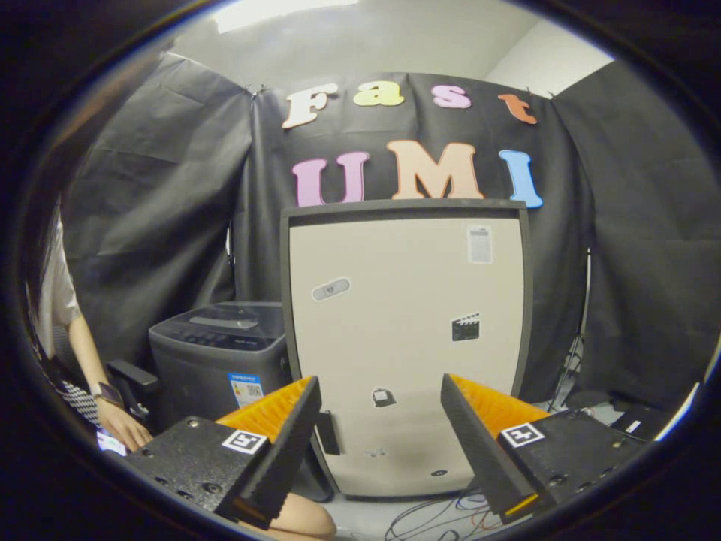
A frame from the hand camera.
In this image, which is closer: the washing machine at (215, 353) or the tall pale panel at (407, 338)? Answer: The tall pale panel.
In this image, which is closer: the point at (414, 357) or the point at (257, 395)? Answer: The point at (414, 357).
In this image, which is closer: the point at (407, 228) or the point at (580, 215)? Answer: The point at (407, 228).
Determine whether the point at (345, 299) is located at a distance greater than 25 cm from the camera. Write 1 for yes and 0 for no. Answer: 1
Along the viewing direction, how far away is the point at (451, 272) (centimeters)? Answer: 29 cm.
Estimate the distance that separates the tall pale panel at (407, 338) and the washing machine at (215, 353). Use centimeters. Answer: 33 cm.
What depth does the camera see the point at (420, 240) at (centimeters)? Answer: 29 cm.
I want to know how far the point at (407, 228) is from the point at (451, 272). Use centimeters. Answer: 8 cm.
